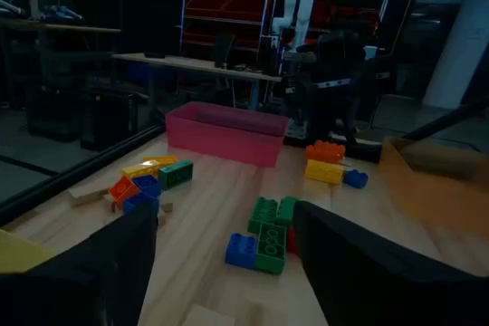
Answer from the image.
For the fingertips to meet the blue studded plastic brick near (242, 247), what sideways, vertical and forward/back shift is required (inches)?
Travel 1.3 inches to the right, 5.7 inches down and 7.2 inches forward.
